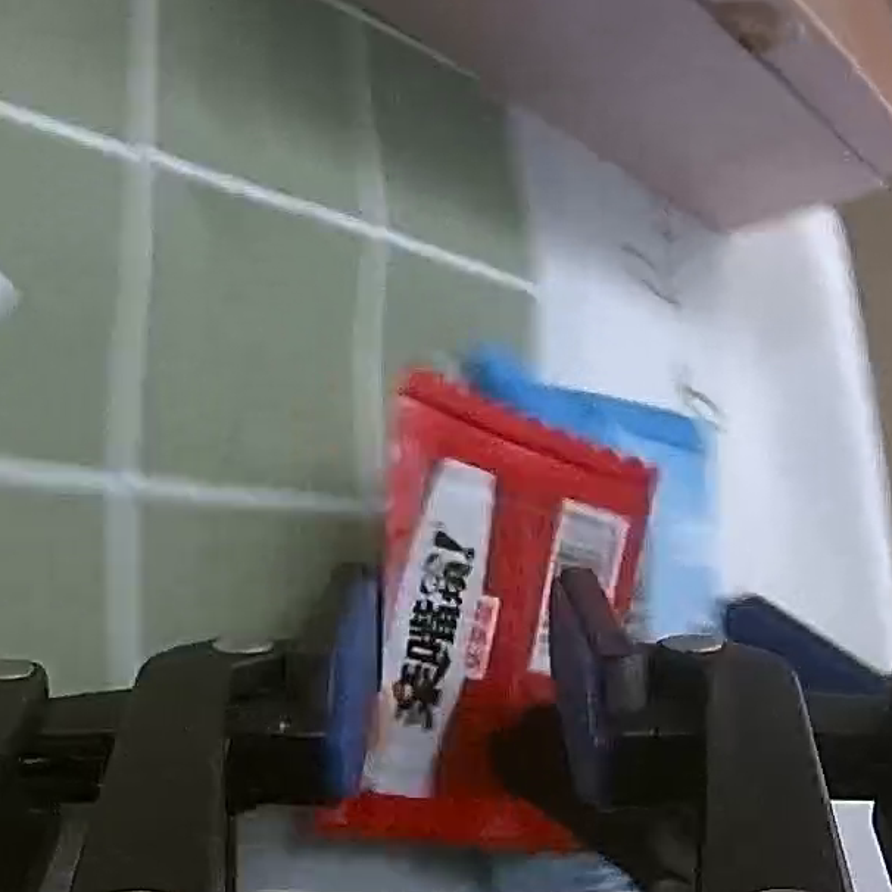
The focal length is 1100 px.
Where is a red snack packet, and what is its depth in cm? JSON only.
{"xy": [501, 501], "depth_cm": 15.5}
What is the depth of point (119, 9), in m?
0.161
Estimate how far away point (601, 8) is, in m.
0.214
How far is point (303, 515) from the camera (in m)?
0.167
